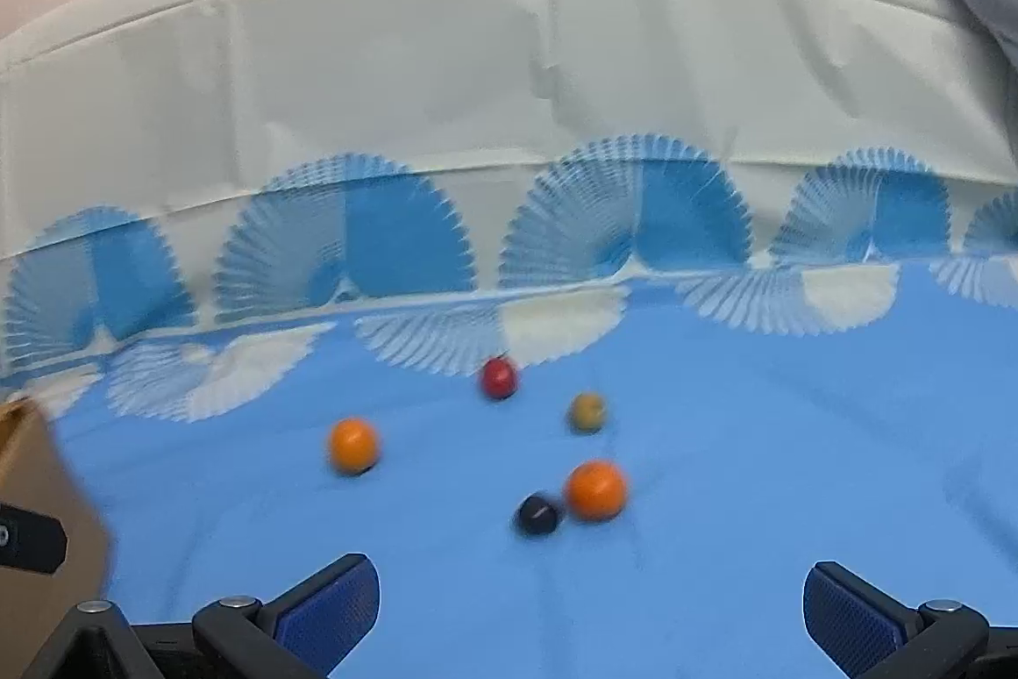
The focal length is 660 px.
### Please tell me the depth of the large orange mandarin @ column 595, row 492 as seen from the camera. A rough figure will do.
39 centimetres

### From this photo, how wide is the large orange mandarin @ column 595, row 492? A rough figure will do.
4 centimetres

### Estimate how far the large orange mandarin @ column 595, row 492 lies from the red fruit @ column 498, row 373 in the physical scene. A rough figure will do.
15 centimetres

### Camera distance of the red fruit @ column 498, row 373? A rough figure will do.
50 centimetres

